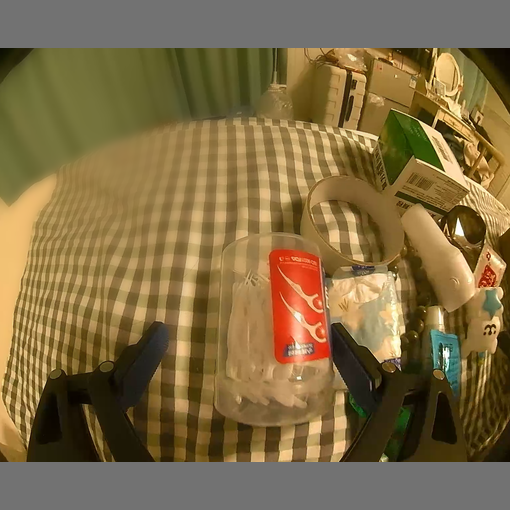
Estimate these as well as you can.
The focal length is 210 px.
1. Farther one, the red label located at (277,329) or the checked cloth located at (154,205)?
The farther one is the checked cloth.
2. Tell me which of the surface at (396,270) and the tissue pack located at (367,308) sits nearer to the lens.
The tissue pack located at (367,308) is nearer the lens.
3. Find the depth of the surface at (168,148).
I'd estimate 19.6 centimeters.
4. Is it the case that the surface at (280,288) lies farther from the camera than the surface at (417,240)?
No
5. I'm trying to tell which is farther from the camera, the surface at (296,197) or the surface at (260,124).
Looks like the surface at (260,124).
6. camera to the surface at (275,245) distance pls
It's roughly 9.7 centimeters from the lens.
